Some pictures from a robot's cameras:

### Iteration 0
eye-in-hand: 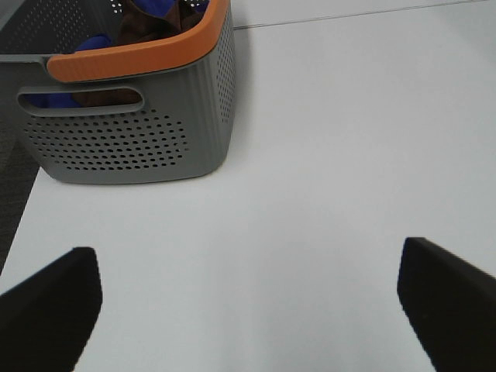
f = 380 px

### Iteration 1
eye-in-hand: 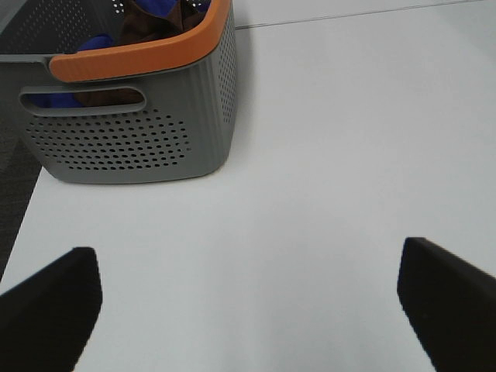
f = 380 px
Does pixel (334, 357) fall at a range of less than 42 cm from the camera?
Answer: yes
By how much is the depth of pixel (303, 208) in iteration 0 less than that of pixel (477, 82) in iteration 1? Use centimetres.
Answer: 11.4 cm
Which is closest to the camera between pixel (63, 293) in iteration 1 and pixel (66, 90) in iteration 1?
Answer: pixel (63, 293) in iteration 1
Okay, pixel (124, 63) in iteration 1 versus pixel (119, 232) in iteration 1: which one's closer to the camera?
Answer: pixel (124, 63) in iteration 1
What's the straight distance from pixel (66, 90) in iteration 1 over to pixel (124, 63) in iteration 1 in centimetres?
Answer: 6.4 cm
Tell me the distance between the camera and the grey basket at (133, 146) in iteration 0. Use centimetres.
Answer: 41.2 cm
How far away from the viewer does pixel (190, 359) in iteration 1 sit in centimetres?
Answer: 33.9 cm
